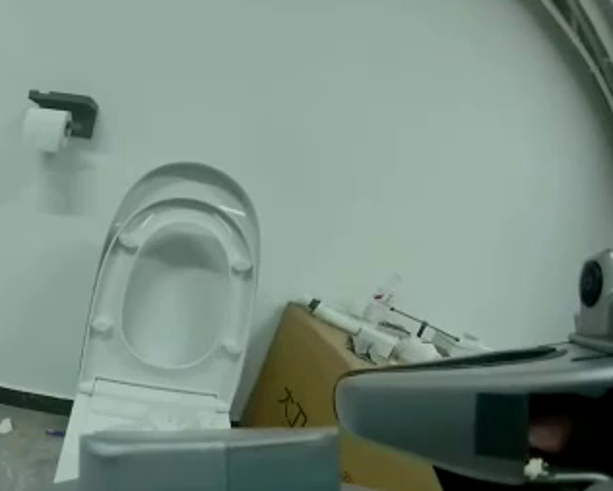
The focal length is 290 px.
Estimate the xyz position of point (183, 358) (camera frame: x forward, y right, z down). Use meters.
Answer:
(0.617, -0.281, 0.264)

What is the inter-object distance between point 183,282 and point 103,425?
1.238ft

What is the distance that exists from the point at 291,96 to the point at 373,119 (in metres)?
0.293

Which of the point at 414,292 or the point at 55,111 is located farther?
the point at 414,292

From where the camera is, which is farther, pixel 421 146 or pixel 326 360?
pixel 421 146

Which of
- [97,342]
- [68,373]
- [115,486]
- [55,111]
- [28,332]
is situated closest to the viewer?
[115,486]

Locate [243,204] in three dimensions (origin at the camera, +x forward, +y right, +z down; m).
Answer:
(0.684, -0.139, -0.096)

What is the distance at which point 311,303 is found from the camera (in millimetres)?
1006

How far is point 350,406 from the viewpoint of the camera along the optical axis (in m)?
0.110

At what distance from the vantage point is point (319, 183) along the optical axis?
1008mm

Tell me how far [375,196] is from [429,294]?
50.4 cm

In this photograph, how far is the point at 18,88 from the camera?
562 millimetres

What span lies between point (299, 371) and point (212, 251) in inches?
17.46

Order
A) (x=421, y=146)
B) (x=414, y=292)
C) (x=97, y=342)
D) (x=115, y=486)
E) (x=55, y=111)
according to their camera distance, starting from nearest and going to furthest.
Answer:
(x=115, y=486), (x=97, y=342), (x=55, y=111), (x=421, y=146), (x=414, y=292)

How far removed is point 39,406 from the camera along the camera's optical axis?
2.171ft

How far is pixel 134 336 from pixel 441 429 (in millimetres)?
659

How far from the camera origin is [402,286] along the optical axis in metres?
1.238

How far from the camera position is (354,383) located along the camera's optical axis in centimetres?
11.4

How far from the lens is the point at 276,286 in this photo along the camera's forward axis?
3.293 ft

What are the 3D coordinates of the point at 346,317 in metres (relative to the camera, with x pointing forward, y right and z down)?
(0.985, 0.136, 0.227)

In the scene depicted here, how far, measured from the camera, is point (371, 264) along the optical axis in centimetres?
115.2

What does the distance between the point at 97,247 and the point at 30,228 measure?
8.93 inches
